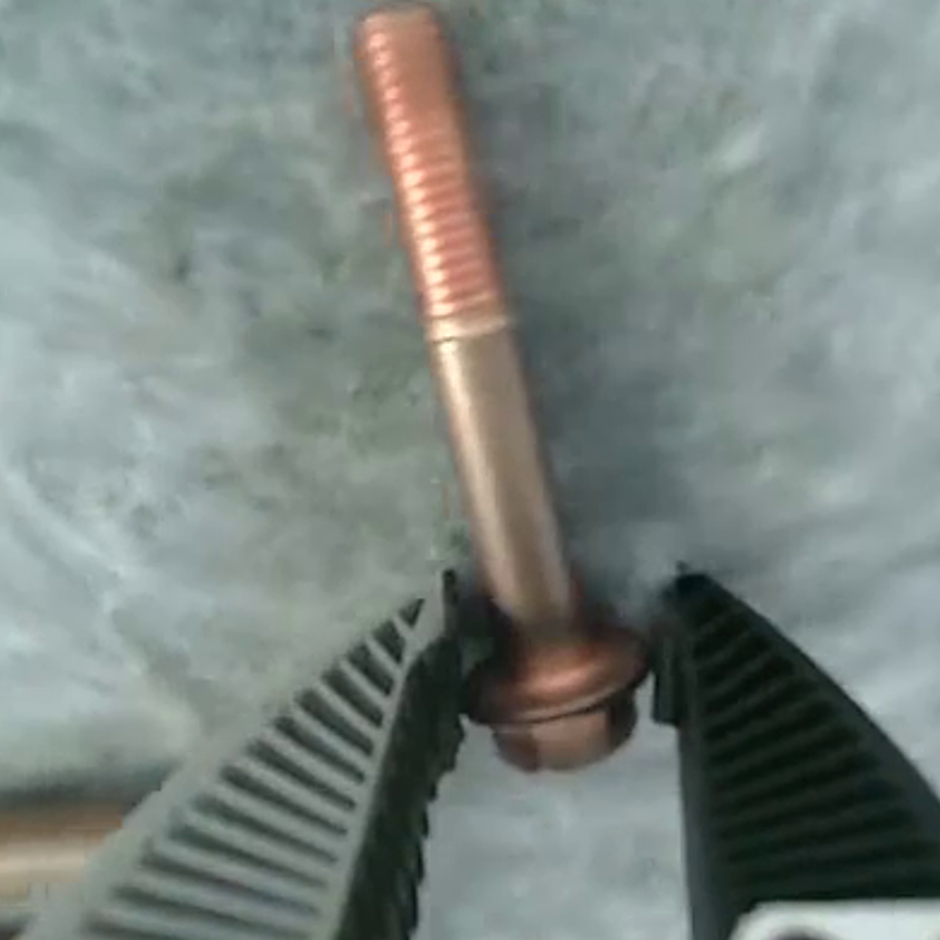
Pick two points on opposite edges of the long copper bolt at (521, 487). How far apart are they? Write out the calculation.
Physical size ≈ 7.7 cm
Endpoints: (441, 28), (571, 766)
Apparent size = √((571 - 441)² + (766 - 28)²) = 749 px
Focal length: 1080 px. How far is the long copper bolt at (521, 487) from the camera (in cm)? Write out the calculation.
Depth = focal length × physical size / apparent size = 1080 × 7.7 / 749 = 11.1 cm
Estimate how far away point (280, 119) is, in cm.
11.1
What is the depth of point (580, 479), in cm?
13.2
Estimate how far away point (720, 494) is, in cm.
13.4
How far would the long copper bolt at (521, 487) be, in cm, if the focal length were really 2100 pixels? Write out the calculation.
Depth = focal length × physical size / apparent size = 2100 × 7.7 / 749 = 21.6 cm
